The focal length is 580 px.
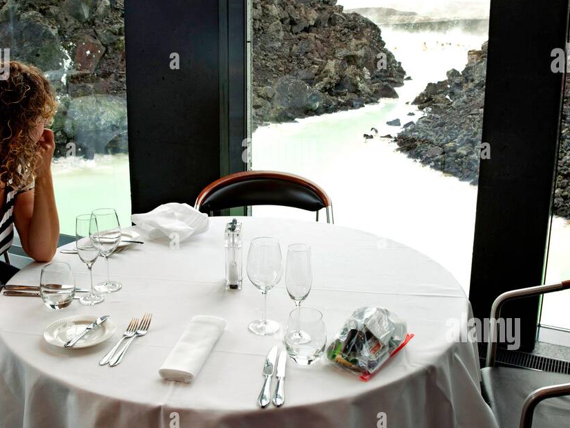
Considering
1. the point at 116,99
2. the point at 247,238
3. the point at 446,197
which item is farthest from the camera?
the point at 116,99

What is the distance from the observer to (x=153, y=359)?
4.25ft

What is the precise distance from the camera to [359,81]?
3188 mm

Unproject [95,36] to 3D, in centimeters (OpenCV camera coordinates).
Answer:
(-122, -114, 369)

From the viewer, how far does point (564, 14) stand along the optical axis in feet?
8.08

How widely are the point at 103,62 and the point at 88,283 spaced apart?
7.88 feet

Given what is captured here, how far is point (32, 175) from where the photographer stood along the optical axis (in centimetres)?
183

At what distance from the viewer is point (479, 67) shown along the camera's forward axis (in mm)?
2834

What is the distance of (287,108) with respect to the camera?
3313mm

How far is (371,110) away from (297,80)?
0.45m

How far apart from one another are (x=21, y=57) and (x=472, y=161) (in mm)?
3075

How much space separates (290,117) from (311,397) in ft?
7.69

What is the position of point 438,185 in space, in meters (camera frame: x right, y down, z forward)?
(0.80, -0.15, 3.04)

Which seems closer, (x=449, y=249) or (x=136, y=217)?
(x=136, y=217)

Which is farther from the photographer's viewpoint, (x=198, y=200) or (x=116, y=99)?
(x=116, y=99)

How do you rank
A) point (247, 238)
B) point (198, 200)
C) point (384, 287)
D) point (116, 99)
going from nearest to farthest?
point (384, 287) < point (247, 238) < point (198, 200) < point (116, 99)

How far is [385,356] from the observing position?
129 centimetres

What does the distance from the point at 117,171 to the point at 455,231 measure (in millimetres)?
2149

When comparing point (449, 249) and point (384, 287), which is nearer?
point (384, 287)

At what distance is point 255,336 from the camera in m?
1.40

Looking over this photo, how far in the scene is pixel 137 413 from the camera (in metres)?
1.15

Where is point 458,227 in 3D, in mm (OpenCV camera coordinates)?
(892, 65, 3024)

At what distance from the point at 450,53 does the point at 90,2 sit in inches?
89.5
